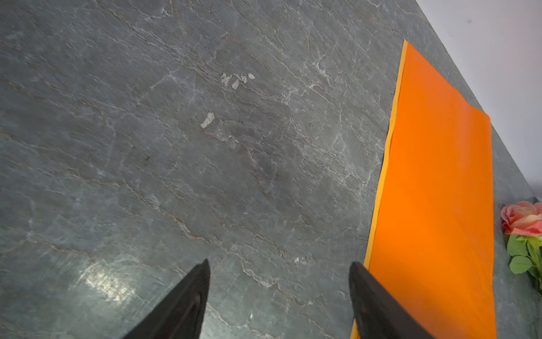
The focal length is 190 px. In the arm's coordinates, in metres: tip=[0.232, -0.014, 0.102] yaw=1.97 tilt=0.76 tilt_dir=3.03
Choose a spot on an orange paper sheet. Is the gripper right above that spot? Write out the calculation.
Orange paper sheet: pixel (430, 249)
Going straight down, the gripper lands at: (229, 242)
Offset right in the picture: about 0.298 m
Offset up in the picture: about -0.030 m
Picture right, in the arm's axes = (cos(yaw), sin(yaw)) = (cos(1.97), sin(1.97)) = (-0.389, 0.921)
Picture up, in the arm's axes = (-sin(yaw), cos(yaw)) = (-0.921, -0.389)
Move = offset right * picture right + offset up * picture up = 0.298 * (-0.389, 0.921) + (-0.030) * (-0.921, -0.389) = (-0.088, 0.286) m
Goal = tip + move = (0.232, -0.014) + (-0.088, 0.286) = (0.144, 0.272) m
Length of the move = sqrt((-0.088)^2 + 0.286^2) = 0.299 m
Lined up (within 0.02 m)? 0.299 >= 0.02, so no
